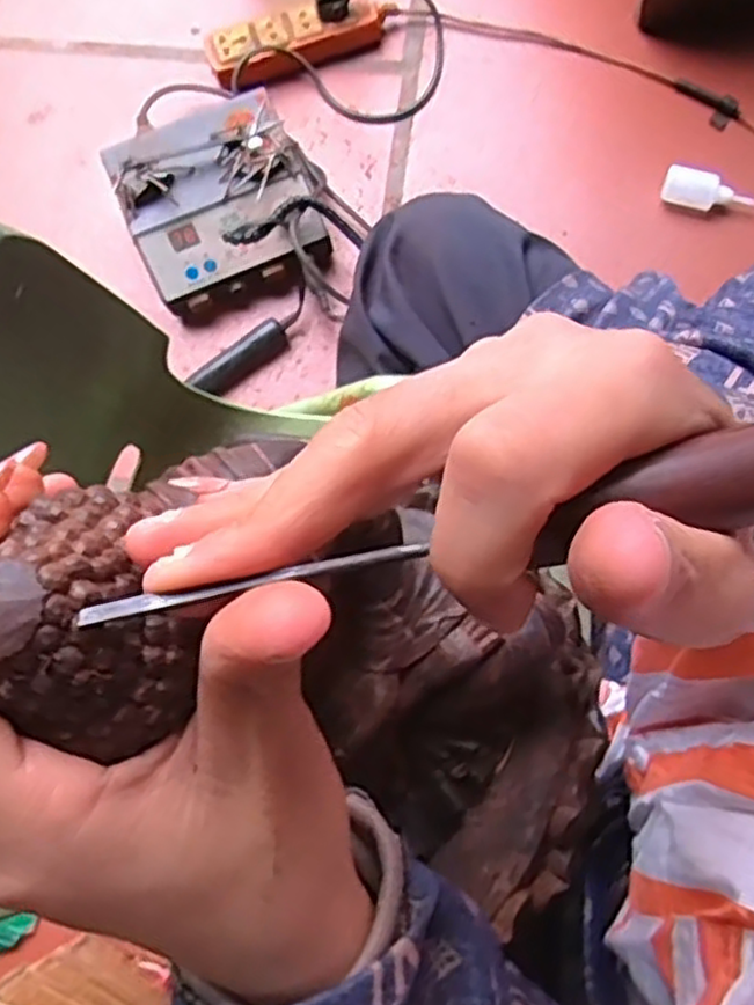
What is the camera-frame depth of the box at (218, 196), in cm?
82.5
